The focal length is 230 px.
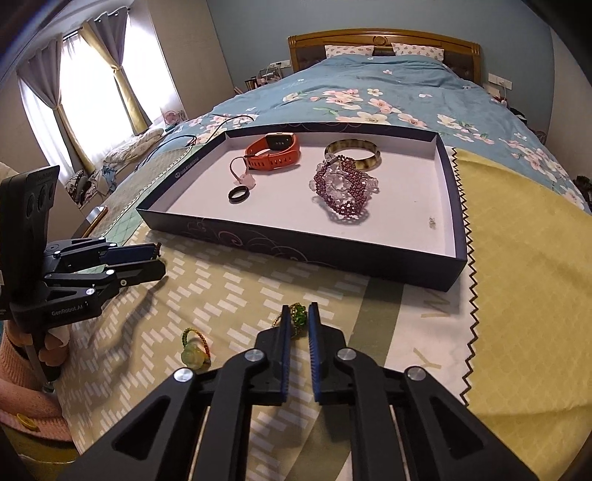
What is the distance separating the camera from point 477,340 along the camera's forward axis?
0.09 m

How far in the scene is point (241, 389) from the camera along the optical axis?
0.202 feet

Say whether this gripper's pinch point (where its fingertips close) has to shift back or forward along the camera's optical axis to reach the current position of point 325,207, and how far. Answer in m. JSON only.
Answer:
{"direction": "forward", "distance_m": 0.057}

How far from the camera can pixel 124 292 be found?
0.17 meters

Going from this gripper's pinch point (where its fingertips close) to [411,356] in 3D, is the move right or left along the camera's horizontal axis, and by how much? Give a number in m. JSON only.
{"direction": "right", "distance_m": 0.060}

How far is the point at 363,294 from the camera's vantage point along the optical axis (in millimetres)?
131

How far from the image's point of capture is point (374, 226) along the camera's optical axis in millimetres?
163

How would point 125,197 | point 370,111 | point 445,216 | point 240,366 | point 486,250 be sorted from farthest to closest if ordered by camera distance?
point 370,111
point 125,197
point 445,216
point 486,250
point 240,366

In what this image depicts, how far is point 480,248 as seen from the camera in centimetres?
13.1

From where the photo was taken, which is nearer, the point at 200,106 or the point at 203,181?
the point at 203,181

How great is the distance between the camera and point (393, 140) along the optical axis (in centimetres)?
22.2

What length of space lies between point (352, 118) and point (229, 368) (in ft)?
1.81

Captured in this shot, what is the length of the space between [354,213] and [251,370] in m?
0.14

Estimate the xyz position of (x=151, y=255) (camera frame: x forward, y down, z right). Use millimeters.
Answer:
(184, -1, -138)

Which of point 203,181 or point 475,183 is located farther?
point 203,181

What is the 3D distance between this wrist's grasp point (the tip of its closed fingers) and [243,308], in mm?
38

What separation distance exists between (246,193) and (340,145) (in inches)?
4.95

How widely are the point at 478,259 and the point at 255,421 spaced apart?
7.00 inches

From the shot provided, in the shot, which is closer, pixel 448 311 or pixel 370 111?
pixel 448 311

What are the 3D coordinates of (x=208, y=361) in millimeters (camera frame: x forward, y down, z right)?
(122, 65, -55)

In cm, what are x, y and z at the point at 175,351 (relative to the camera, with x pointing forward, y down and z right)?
(12.9, 6.5, -8.2)

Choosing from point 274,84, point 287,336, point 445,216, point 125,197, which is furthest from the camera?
point 274,84

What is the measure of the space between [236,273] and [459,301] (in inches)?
6.03

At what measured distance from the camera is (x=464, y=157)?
193mm

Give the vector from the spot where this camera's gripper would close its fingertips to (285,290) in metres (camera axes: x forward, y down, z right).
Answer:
(0.016, -0.014, -0.009)

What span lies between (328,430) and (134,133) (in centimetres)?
282.4

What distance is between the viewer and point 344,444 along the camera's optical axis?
0.08 metres
